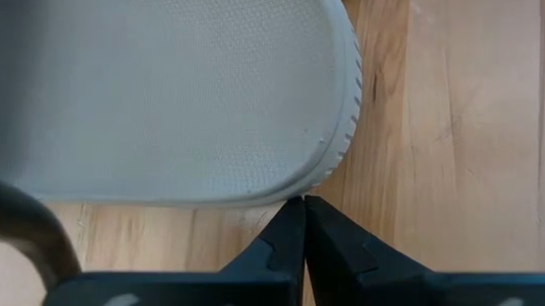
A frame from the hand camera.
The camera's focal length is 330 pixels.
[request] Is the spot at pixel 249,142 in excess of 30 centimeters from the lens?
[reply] no
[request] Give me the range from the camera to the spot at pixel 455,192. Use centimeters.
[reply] 11.1
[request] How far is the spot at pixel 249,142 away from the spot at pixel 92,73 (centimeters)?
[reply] 7.0
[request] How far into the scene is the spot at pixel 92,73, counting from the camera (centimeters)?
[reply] 12.6
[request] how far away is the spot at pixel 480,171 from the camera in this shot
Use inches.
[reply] 4.3
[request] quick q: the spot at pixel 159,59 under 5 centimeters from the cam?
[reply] no
